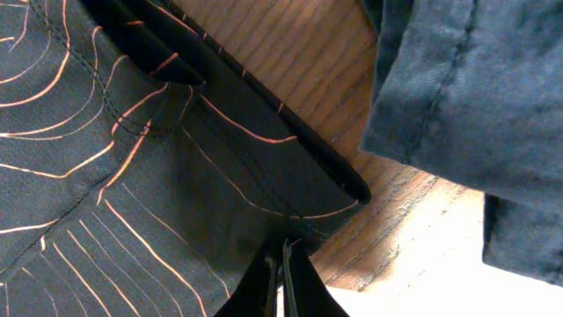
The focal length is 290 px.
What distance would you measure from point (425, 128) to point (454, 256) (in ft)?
0.185

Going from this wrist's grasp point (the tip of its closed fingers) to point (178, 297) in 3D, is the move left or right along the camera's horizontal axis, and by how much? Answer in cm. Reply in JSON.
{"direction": "left", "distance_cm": 4.1}

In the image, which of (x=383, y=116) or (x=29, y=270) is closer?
(x=383, y=116)

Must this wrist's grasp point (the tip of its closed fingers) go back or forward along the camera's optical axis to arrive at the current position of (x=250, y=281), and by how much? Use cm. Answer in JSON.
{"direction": "back", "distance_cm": 2.9}

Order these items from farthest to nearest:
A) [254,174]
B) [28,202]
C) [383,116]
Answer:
[28,202] > [254,174] > [383,116]

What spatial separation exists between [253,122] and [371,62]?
4.0cm

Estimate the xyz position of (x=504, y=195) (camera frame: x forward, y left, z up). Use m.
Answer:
(0.051, -0.041, -0.007)

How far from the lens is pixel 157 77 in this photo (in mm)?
98

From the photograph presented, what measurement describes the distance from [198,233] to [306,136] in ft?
0.182

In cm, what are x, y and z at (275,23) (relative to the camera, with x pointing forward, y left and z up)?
(8.6, 0.1, 4.0)

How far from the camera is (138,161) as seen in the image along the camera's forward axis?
0.107 m

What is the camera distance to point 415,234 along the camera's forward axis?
0.089 metres

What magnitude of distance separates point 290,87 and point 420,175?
0.047m

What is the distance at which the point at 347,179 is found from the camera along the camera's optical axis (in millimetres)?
89

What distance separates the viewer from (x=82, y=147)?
113mm

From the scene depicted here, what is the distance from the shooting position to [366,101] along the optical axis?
0.277 ft

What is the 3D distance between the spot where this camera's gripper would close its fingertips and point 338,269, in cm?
2.0

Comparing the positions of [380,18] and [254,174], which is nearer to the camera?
[380,18]

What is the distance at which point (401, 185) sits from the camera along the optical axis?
87 millimetres

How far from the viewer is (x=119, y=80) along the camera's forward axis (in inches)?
4.00

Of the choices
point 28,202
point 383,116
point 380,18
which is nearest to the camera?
point 383,116

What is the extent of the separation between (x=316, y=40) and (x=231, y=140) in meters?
0.042

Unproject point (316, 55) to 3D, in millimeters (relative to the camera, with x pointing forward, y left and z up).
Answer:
(85, -11, 30)

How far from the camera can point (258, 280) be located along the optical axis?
0.066m

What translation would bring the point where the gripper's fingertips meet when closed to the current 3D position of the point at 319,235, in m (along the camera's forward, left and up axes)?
(0.000, -0.014, 0.009)

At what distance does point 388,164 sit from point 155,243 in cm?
9.2

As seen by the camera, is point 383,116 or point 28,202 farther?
point 28,202
